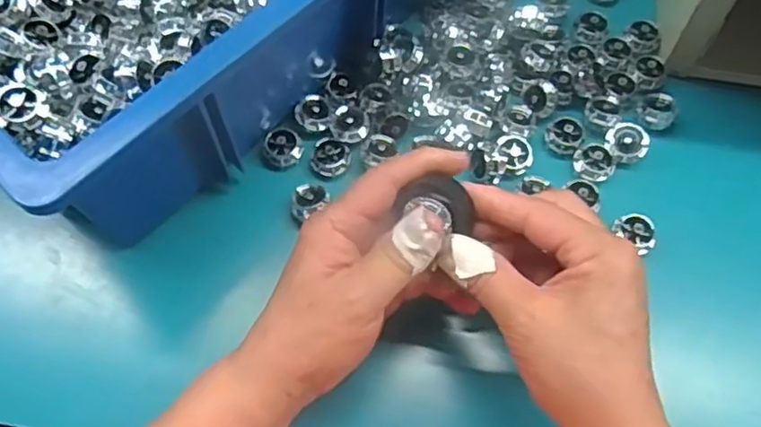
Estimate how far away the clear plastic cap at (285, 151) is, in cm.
40.8
